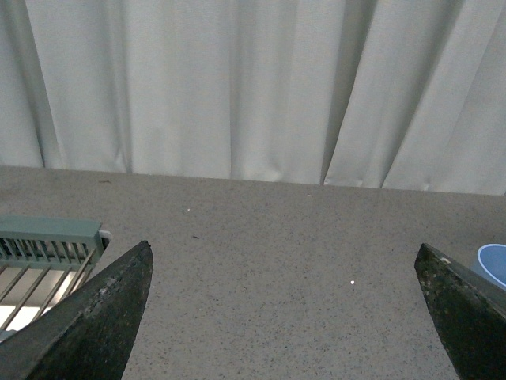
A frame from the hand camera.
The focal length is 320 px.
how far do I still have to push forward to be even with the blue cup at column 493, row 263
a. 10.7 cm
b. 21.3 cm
b. 21.3 cm

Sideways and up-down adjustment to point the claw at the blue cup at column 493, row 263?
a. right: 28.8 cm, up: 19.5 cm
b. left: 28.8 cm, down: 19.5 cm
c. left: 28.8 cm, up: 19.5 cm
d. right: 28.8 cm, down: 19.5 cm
d. right: 28.8 cm, down: 19.5 cm

